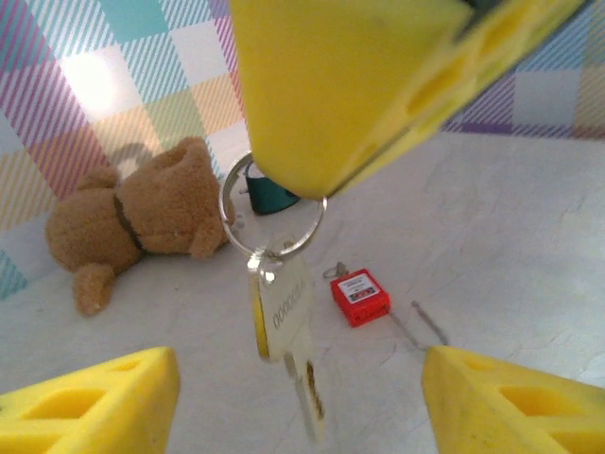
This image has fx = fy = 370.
Query: Were the photo reflected across its vertical midline, where would the brown teddy bear end up, left or right?
a. right
b. left
Result: a
Query: From the camera's view, the space between the red square plastic padlock and the brown teddy bear lies on which side of the red square plastic padlock, right or left?
a. left
b. right
Result: a
Query: If a horizontal line swept down the image from its top edge, which would it touch first, the brown teddy bear or the red square plastic padlock?
a. the red square plastic padlock
b. the brown teddy bear
Result: b
Query: Seen from the camera, to align the gripper with the red square plastic padlock, should I move the gripper left or right?
a. left
b. right
Result: b
Query: For a loop over y counting up from 0 in top-left-origin pixel coordinates, which is reached first, the brown teddy bear or the red square plastic padlock?
a. the brown teddy bear
b. the red square plastic padlock
Result: a
